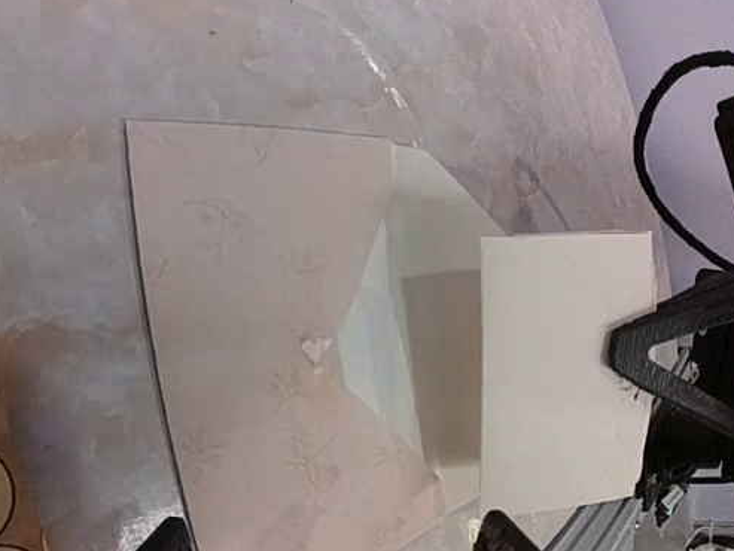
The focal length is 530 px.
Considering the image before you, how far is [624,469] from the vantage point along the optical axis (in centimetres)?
18.1

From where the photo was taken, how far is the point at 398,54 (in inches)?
9.07

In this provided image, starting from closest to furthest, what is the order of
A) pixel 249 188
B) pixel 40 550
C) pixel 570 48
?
pixel 40 550, pixel 249 188, pixel 570 48

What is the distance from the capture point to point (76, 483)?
11.1 cm

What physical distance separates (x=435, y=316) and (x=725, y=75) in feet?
2.012

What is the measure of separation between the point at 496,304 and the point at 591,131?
0.323m

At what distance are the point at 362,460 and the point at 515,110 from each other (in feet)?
0.766

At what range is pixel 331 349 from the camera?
0.582 ft

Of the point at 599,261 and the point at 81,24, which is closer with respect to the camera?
the point at 81,24

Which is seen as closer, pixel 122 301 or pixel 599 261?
pixel 122 301

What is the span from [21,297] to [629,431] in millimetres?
205

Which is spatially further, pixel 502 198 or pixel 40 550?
pixel 502 198

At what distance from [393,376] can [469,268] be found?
73 millimetres

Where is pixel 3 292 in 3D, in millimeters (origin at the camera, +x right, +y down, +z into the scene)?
(-87, 4, 106)

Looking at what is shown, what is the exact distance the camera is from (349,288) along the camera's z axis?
18.7 cm

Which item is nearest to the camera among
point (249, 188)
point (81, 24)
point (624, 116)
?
point (81, 24)

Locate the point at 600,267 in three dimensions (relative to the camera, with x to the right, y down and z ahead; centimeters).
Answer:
(8.2, -0.3, 17.3)

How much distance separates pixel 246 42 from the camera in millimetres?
168

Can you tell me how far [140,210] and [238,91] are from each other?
5.6cm

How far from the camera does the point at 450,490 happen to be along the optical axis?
0.215m

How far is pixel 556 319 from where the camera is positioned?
0.574 ft

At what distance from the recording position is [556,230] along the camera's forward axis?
32.7 cm

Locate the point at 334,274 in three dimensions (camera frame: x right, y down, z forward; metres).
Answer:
(-0.011, 0.000, 0.183)
